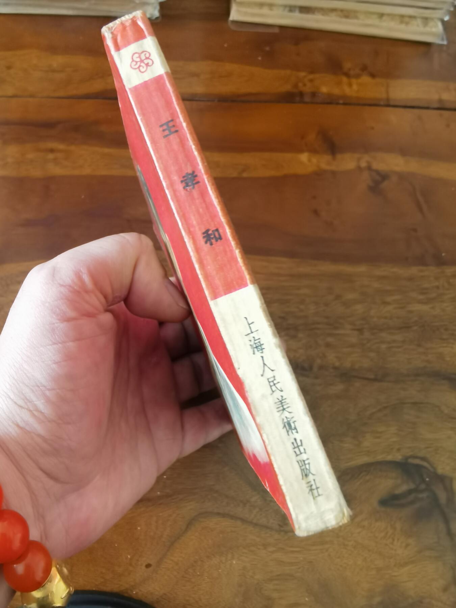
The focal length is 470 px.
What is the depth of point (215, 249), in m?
0.147
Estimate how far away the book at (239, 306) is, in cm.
15.3
